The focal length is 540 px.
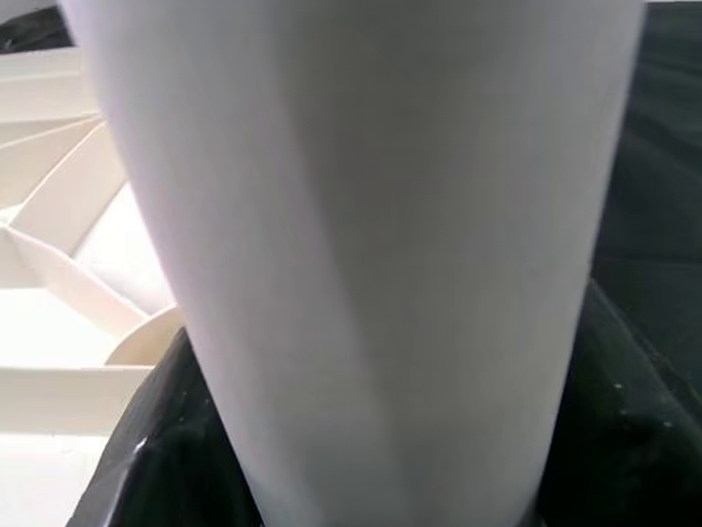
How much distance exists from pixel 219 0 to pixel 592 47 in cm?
3.4

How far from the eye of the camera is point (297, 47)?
44 mm

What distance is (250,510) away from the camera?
0.064m

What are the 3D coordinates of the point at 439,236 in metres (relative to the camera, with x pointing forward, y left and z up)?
(0.054, -0.009, 0.003)

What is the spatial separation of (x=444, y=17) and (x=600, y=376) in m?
0.041

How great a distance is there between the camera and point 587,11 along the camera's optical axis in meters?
0.047

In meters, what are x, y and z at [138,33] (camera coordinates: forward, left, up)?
(0.046, 0.019, 0.020)

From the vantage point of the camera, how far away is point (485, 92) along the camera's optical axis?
4.7 cm

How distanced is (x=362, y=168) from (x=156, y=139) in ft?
0.068

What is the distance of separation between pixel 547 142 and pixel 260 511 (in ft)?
0.173

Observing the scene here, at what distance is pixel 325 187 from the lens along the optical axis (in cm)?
5.1

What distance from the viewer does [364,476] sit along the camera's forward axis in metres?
0.056

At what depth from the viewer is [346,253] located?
0.180 feet

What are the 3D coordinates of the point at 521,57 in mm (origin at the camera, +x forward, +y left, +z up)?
(47, -15, 18)

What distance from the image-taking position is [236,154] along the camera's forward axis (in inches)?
1.97

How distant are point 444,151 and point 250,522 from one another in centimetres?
4.8

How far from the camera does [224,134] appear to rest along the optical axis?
1.94 inches

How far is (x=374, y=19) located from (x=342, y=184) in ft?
0.049
